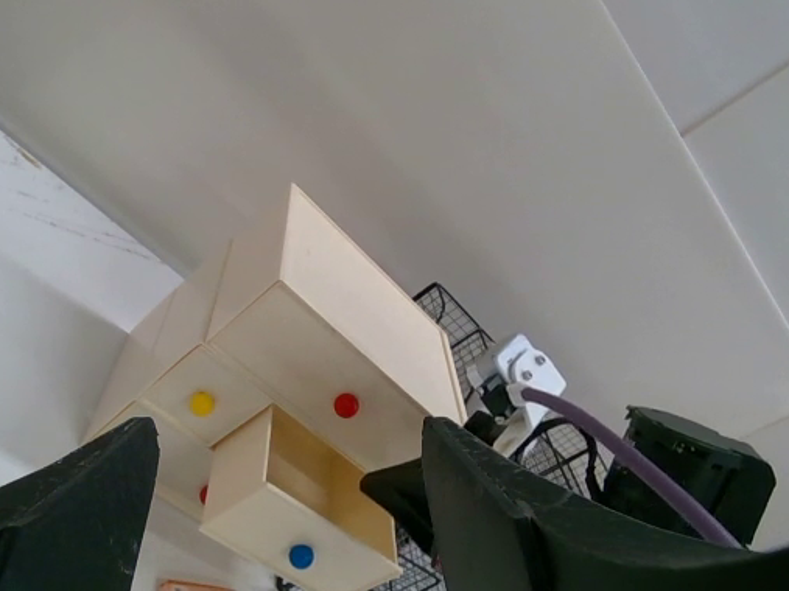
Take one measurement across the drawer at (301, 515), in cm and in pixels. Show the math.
Real size: about 17.2 cm
Endpoints: (214, 450), (388, 579)
Size in the image = sqrt((388 - 214)^2 + (579 - 450)^2) = 217 px
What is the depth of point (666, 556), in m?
0.062
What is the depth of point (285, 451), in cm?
52.1
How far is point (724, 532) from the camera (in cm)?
28.9
